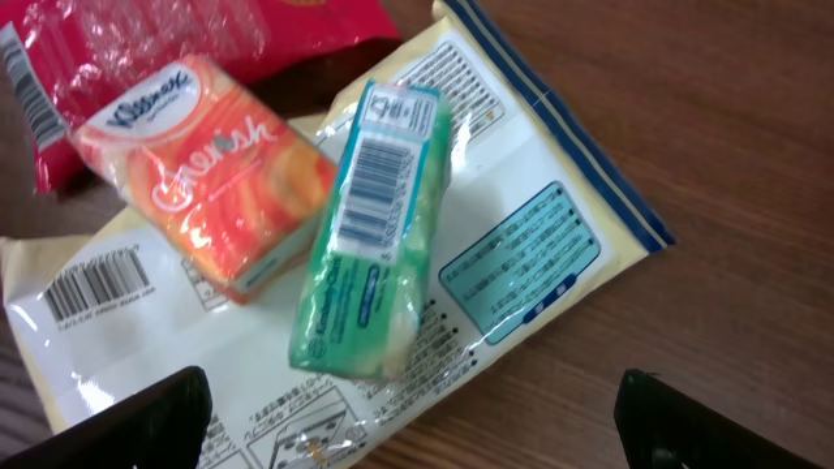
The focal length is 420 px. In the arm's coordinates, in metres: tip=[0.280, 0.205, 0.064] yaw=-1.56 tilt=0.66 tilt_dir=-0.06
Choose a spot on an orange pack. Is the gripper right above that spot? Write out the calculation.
Orange pack: at (201, 156)
Going straight down, the gripper lands at: (405, 370)
Offset right in the image ≈ -0.063 m
Offset up in the image ≈ 0.064 m
Image right, in the arm's axes = (cos(yaw), sin(yaw)) = (cos(-1.56), sin(-1.56)) = (0.011, -1.000)
Image up, in the arm's axes = (-sin(yaw), cos(yaw)) = (1.000, 0.011)
Move = offset right * image right + offset up * image up = -0.063 * (0.011, -1.000) + 0.064 * (1.000, 0.011) = (0.063, 0.064) m
New position = tip + move = (0.280, 0.205) + (0.063, 0.064) = (0.343, 0.269) m
Length of the move = sqrt(0.063^2 + 0.064^2) = 0.090 m
Lined up (within 0.02 m)? 0.090 >= 0.02, so no
